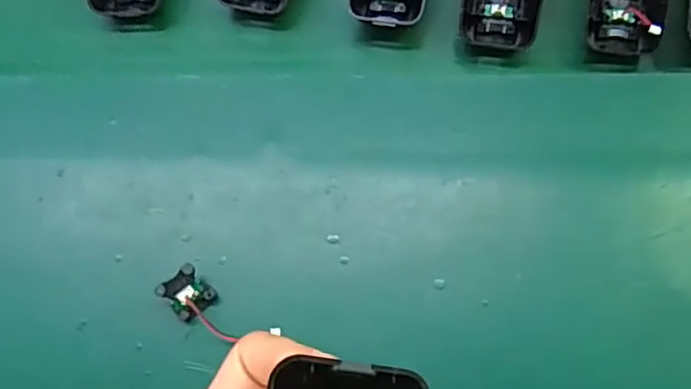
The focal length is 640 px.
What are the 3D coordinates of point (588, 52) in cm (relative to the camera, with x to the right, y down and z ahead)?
(13.9, -8.1, 35.8)

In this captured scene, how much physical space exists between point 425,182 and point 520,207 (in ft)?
0.165

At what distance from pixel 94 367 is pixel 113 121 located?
0.131 metres

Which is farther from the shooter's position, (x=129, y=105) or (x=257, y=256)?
(x=129, y=105)

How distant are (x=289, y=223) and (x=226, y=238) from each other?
33 millimetres

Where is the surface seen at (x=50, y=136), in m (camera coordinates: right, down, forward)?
(-0.159, -0.032, 0.355)

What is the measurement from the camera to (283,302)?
12.55 inches

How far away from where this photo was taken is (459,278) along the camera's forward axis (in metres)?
0.315

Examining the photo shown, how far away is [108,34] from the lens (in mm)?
386

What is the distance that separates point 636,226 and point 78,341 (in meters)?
0.287

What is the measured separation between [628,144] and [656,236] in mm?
52

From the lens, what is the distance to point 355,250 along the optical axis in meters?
0.323

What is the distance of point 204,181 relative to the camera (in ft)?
1.119

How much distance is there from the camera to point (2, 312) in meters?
0.330

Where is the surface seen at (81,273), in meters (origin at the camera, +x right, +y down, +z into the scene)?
(-0.133, 0.040, 0.330)

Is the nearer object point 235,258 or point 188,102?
point 235,258

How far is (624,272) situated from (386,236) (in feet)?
0.401

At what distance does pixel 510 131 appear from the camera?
340 millimetres

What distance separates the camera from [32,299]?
330 millimetres

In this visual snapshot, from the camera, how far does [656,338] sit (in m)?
0.308

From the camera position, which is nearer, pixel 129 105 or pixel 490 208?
pixel 490 208
